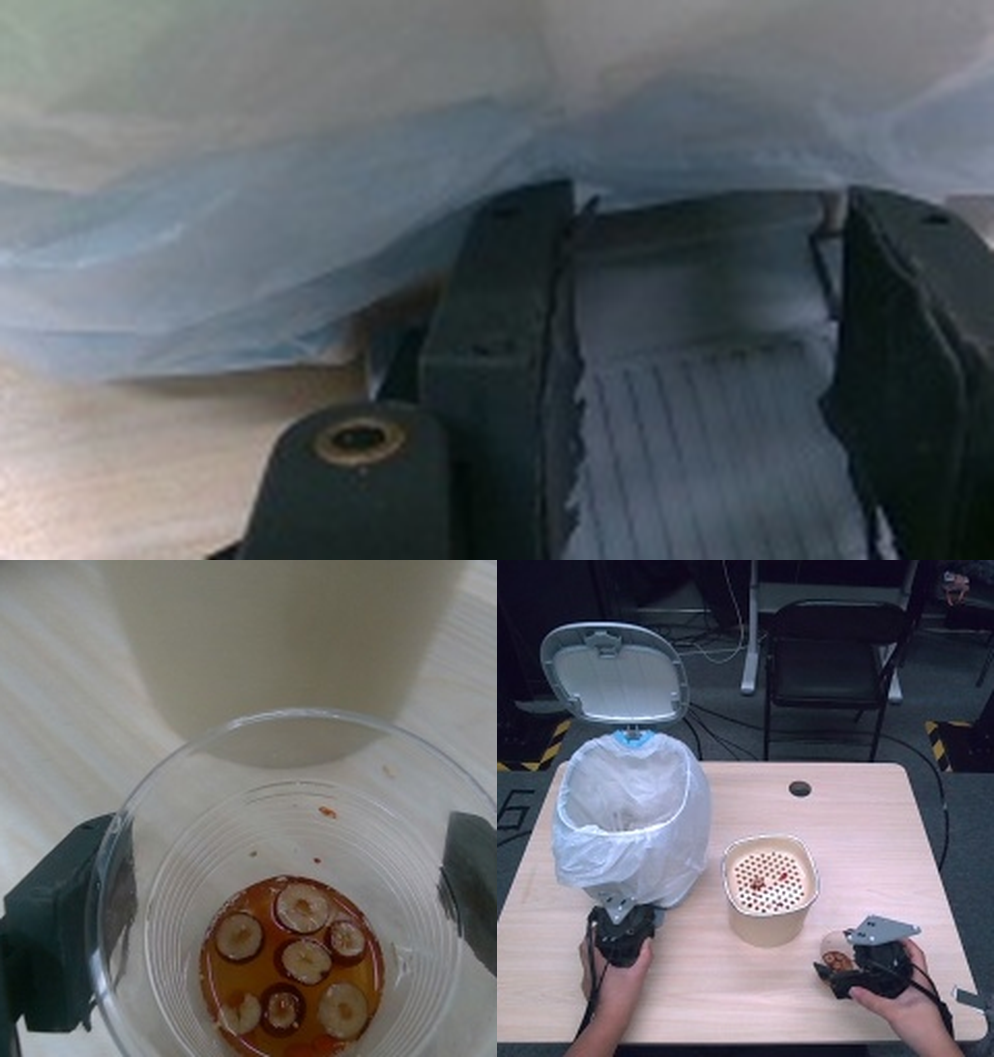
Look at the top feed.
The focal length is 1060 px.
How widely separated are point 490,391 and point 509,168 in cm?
2.5

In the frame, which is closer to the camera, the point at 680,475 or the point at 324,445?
the point at 324,445

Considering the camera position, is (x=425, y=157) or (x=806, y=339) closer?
(x=425, y=157)

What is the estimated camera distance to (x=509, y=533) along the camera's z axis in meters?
0.075

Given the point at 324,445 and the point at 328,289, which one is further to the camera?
the point at 328,289

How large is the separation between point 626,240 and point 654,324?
1.2 cm

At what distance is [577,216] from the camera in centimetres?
9.9

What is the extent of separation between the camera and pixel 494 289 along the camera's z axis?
8.2 centimetres

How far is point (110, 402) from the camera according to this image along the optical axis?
0.131m

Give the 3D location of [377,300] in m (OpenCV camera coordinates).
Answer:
(-0.011, 0.002, 0.101)

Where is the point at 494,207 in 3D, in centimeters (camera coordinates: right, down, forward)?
(0.0, -0.6, 9.3)

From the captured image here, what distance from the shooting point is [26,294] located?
3.35 inches

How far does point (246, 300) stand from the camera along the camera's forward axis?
0.093 metres

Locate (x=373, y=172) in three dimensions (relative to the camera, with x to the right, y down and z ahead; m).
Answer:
(-0.010, -0.009, 0.085)

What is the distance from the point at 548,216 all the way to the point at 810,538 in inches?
1.52

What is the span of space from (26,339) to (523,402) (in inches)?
1.88

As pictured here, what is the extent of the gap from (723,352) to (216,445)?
0.195ft

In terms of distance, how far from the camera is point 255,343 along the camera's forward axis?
102mm

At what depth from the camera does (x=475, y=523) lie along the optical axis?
7.5cm

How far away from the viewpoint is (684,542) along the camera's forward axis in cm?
9.7
